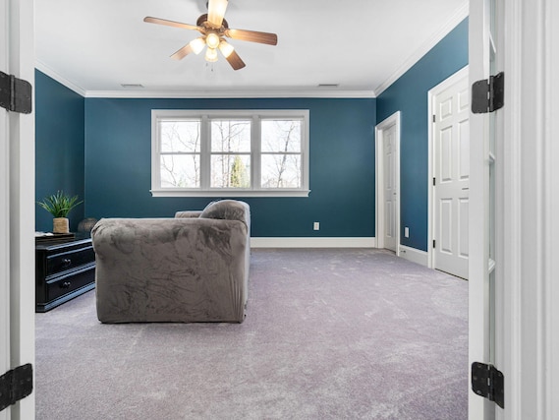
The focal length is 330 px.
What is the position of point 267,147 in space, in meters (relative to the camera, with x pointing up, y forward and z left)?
(1.07, 5.68, 0.20)

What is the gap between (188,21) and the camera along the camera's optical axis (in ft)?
11.1

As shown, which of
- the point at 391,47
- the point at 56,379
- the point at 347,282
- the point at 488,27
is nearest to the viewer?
the point at 488,27

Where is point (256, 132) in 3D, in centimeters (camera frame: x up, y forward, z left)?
(131, 563, 39)

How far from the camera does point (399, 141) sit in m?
4.72

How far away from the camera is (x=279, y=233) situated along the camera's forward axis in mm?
5661

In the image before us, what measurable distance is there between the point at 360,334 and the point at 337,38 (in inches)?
129

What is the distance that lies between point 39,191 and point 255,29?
3458 mm

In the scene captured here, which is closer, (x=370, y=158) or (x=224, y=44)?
(x=224, y=44)

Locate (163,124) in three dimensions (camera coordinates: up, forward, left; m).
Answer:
(1.46, 5.66, 1.98)

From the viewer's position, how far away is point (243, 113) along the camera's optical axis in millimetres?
5610

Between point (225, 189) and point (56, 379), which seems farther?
point (225, 189)

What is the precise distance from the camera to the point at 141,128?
557 cm

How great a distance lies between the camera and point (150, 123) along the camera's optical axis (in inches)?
220

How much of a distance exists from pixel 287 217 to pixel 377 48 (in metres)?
2.83

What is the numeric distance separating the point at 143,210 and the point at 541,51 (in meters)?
5.63

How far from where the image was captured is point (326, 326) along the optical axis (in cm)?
198

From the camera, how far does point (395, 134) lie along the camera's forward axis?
4957 millimetres

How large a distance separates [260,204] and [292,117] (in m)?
1.56

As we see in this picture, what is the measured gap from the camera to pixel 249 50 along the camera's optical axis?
4075mm

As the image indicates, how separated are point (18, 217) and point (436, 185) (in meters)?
3.86

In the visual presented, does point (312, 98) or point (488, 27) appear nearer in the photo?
point (488, 27)

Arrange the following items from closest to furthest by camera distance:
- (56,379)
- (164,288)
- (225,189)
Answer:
1. (56,379)
2. (164,288)
3. (225,189)
